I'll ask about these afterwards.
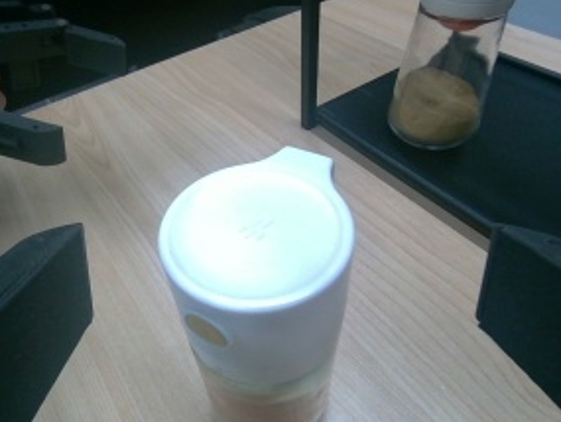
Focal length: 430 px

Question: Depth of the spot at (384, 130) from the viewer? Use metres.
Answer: 0.382m

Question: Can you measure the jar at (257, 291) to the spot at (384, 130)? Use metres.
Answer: 0.280m

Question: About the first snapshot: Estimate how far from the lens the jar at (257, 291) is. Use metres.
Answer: 0.138m

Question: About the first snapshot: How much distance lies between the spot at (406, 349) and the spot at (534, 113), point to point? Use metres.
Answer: 0.262m

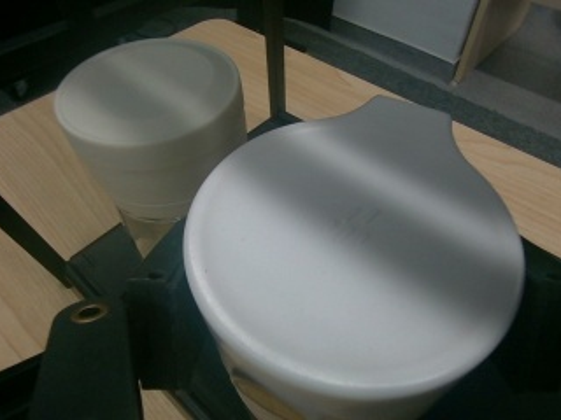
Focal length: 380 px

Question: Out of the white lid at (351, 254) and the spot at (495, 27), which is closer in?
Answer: the white lid at (351, 254)

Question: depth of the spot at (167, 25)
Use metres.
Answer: 1.704m

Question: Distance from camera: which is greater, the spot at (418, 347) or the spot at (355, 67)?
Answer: the spot at (355, 67)

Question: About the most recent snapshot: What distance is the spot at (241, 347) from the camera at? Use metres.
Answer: 0.063m

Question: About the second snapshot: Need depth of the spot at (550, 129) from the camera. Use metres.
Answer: 1.280m

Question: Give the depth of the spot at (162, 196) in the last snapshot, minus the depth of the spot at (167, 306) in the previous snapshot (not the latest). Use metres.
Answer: -0.139m

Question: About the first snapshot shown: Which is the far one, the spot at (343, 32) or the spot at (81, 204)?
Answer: the spot at (343, 32)

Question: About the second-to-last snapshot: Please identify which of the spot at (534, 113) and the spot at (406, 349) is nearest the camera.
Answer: the spot at (406, 349)

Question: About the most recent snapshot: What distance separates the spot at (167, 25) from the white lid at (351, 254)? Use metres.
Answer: 1.898m

